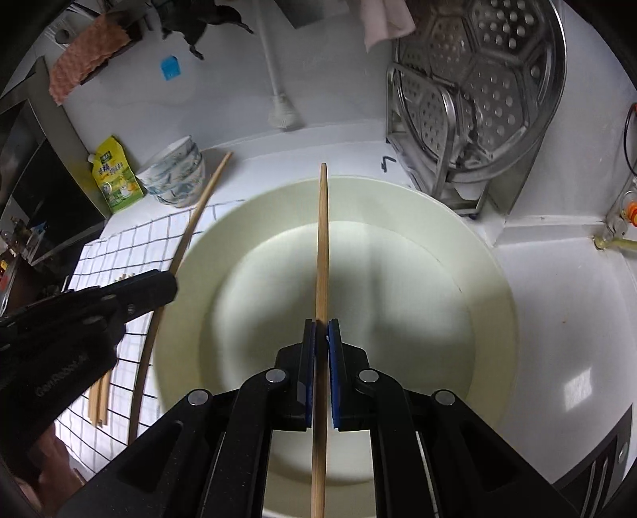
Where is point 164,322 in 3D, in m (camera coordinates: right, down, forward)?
(-0.135, 0.044, 0.178)

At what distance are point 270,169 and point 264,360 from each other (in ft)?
1.083

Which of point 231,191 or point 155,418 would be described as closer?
point 155,418

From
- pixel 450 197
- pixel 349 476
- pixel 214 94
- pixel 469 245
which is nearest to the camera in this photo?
pixel 349 476

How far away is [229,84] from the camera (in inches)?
12.16

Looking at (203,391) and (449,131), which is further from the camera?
(449,131)

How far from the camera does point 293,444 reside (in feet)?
0.529

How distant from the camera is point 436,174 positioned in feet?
0.767

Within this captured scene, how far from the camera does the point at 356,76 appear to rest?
31.3cm

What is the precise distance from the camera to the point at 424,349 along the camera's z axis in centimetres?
19.0

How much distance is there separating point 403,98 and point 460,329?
1.088 ft

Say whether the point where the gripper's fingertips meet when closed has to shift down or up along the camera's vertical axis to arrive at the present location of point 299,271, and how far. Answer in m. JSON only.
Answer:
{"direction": "up", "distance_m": 0.037}

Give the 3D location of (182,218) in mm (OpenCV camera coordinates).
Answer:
(-215, -84, 334)

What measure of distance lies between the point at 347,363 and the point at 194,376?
17.4cm

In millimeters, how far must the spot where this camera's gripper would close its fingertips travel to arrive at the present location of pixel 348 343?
82

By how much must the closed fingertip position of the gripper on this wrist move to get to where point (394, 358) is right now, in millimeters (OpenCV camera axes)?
(62, 36, 61)

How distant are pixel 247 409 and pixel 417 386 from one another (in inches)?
6.37

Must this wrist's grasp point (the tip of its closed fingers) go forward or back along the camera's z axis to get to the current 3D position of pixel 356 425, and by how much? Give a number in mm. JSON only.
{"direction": "back", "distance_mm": 63}

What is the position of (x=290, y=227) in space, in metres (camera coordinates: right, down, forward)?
(-0.034, -0.050, 0.274)

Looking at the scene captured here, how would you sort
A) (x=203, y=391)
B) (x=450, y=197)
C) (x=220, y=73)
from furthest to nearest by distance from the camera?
(x=220, y=73) → (x=450, y=197) → (x=203, y=391)

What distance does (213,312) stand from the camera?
0.235 metres

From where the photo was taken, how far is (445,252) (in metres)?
0.218

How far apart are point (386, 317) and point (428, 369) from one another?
0.061 meters

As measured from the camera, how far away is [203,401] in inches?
2.46

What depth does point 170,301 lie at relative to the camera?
0.124 meters

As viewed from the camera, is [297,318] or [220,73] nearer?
[297,318]

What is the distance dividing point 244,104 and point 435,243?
387 mm
